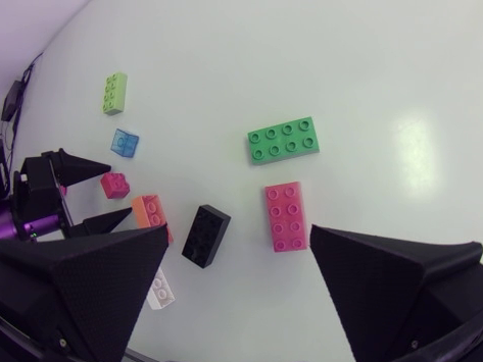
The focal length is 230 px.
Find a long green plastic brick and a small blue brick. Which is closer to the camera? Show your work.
Long green plastic brick: at (286, 141), depth ≈ 20.8 cm
Small blue brick: at (125, 141), depth ≈ 28.1 cm
Depths: 20.8 < 28.1
Closer: long green plastic brick
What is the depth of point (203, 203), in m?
0.26
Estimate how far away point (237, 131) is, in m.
0.24
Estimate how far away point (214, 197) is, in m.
0.25
